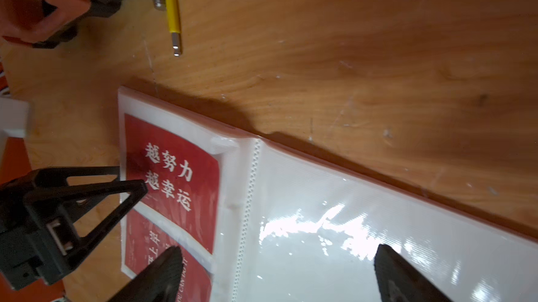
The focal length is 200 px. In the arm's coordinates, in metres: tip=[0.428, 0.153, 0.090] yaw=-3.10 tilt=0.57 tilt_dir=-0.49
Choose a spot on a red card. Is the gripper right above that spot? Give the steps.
Red card: at (179, 169)
Where the gripper would land: (326, 197)
Offset right in the picture ≈ -0.144 m
Offset up in the picture ≈ 0.003 m
Picture right, in the arm's axes = (cos(yaw), sin(yaw)) = (cos(-3.10), sin(-3.10)) = (-0.999, -0.042)
Picture up, in the arm's axes = (-sin(yaw), cos(yaw)) = (0.042, -0.999)
Move = offset right · picture right + offset up · picture up = -0.144 · (-0.999, -0.042) + 0.003 · (0.042, -0.999) = (0.144, 0.003) m
Target = tip + move = (0.428, 0.153) + (0.144, 0.003) = (0.572, 0.156) m
Length of the move = √(0.144² + 0.003²) = 0.144 m
Lined up (within 0.02 m)? 0.144 ≥ 0.02, so no
